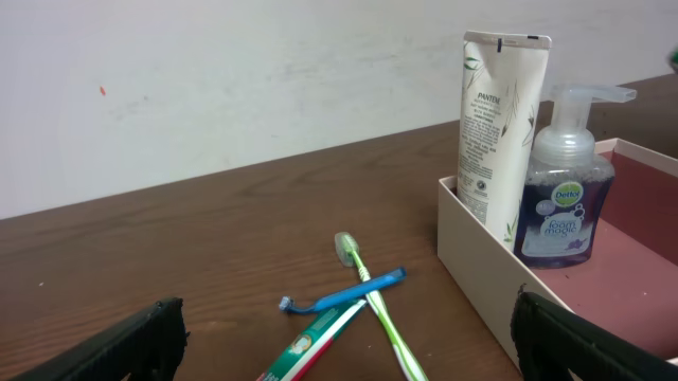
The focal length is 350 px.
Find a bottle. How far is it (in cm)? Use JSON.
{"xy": [570, 174], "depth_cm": 27.3}
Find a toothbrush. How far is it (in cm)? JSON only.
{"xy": [356, 291], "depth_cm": 31.3}
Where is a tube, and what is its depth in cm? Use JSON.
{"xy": [504, 57], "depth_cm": 22.3}
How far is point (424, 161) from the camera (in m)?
0.55
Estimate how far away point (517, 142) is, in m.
0.23
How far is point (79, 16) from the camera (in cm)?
46.8
